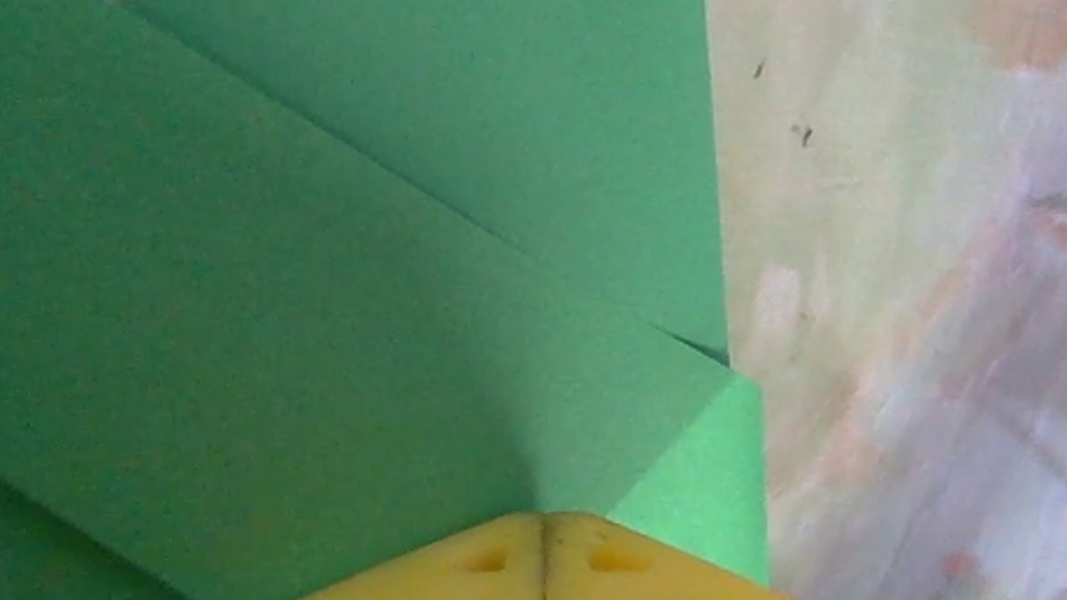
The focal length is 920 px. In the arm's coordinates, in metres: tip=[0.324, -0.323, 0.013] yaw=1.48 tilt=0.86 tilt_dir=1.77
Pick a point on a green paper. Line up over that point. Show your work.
Green paper: pixel (500, 45)
Where the gripper would land: (545, 503)
Gap right in the image ~ -0.007 m
Gap up in the image ~ 0.049 m
Image right, in the arm's axes = (cos(yaw), sin(yaw)) = (cos(1.48), sin(1.48)) = (0.091, 0.996)
Image up, in the arm's axes = (-sin(yaw), cos(yaw)) = (-0.996, 0.091)
Move = gap right * image right + gap up * image up = -0.007 * (0.091, 0.996) + 0.049 * (-0.996, 0.091) = (-0.049, -0.003) m
Target = tip + move = (0.324, -0.323) + (-0.049, -0.003) = (0.275, -0.326) m
Length of the move = sqrt((-0.049)**2 + (-0.003)**2) = 0.049 m
Already lined up (within 0.02 m)? 0.049 >= 0.02, so no
